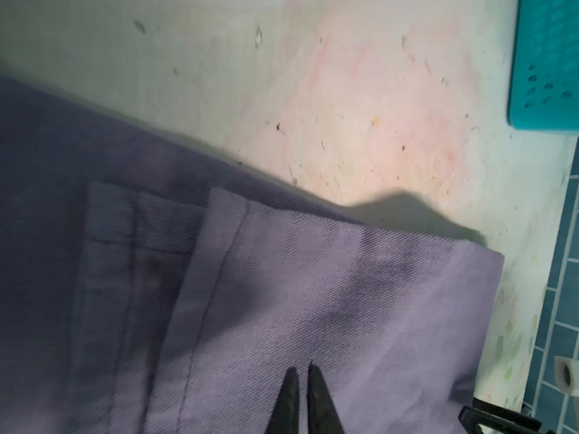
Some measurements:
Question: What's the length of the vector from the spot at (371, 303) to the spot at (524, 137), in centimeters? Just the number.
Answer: 30.5

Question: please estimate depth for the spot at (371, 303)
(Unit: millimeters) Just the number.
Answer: 140

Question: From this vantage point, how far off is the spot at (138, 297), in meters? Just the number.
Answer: 0.097

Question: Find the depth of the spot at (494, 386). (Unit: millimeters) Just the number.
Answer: 352

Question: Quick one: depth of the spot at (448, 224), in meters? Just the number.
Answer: 0.214

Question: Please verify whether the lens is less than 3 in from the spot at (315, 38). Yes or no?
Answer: no

